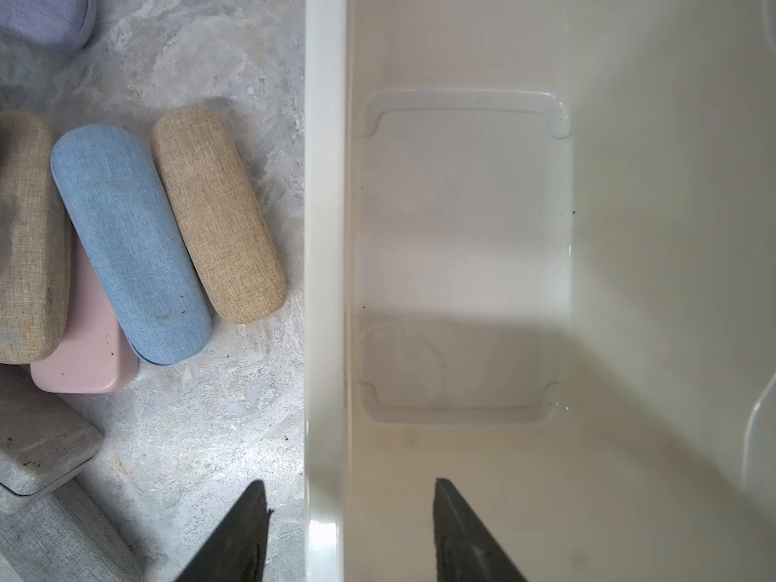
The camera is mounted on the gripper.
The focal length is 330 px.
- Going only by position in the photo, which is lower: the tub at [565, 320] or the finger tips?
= The finger tips
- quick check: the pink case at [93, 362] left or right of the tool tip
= left
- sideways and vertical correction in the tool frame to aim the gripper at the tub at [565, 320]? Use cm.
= 19.0 right; 4.7 down
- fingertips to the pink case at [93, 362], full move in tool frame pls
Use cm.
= 19.6 left; 5.9 down; 14.4 forward
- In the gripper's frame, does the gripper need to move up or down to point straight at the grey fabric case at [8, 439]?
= down
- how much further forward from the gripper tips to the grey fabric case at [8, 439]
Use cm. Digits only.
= 9.7
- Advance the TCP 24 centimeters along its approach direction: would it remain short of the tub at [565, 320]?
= Nope
